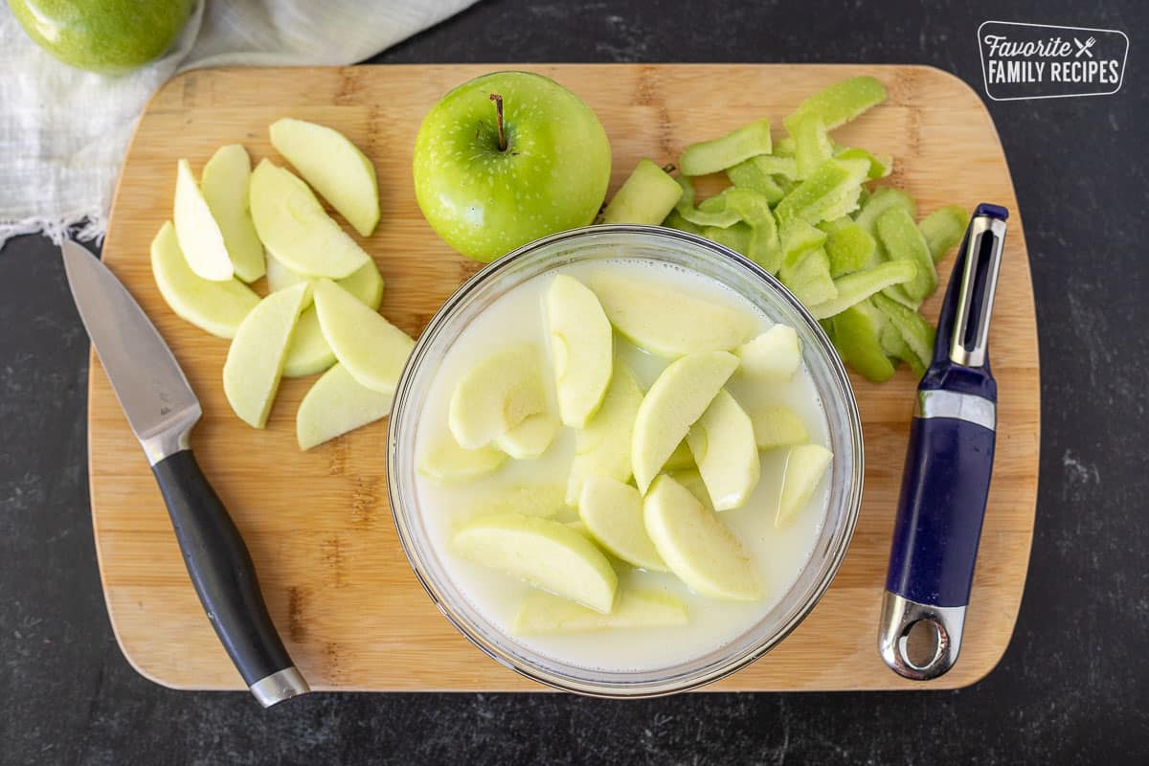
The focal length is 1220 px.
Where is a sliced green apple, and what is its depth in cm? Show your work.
Location: (541, 557)
Edge pixels: (463, 528), (617, 586)
Span in the image = √((617 - 463)² + (586 - 528)²) = 165 px
Physical span ≈ 6.1 cm
Distance = focal length × physical span / span in the image = 1220 × 6.1 / 165 = 45.1 cm
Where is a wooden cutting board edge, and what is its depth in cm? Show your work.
Location: (529, 684)
Edge pixels: (94, 477), (1039, 462)
Span in the image = √((1039 - 94)² + (477 - 462)²) = 945 px
Physical span ≈ 40.0 cm
Distance = focal length × physical span / span in the image = 1220 × 40.0 / 945 = 51.6 cm
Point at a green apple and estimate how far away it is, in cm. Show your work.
Location: (507, 163)
Edge pixels: (416, 193), (604, 131)
Span in the image = √((604 - 416)² + (193 - 131)²) = 198 px
Physical span ≈ 7.8 cm
Distance = focal length × physical span / span in the image = 1220 × 7.8 / 198 = 48.1 cm
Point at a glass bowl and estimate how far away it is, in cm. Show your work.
Location: (687, 259)
Edge pixels: (418, 339), (835, 566)
Span in the image = √((835 - 418)² + (566 - 339)²) = 475 px
Physical span ≈ 18.8 cm
Distance = focal length × physical span / span in the image = 1220 × 18.8 / 475 = 48.3 cm
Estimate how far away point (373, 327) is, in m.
0.52
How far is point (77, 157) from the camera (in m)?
0.56
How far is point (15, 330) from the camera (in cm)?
57.2
